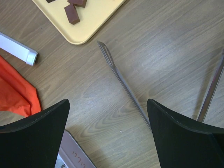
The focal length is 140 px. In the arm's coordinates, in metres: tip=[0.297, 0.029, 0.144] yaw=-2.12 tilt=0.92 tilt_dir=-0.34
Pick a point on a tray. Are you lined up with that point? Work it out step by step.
Tray: at (95, 21)
Spot straight below the gripper: (127, 95)
Gap right in the image ≈ -0.063 m
Gap up in the image ≈ 0.155 m
Image right, in the arm's axes = (cos(yaw), sin(yaw)) = (cos(-2.12), sin(-2.12)) = (-0.522, -0.853)
Image up, in the arm's axes = (-sin(yaw), cos(yaw)) = (0.853, -0.522)
Move = gap right * image right + gap up * image up = -0.063 * (-0.522, -0.853) + 0.155 * (0.853, -0.522) = (0.165, -0.027) m
Target = tip + move = (0.297, 0.029) + (0.165, -0.027) = (0.462, 0.002) m
Distance to move = sqrt(0.165^2 + (-0.027)^2) = 0.167 m
Lined up (within 0.02 m)? 0.167 >= 0.02, so no
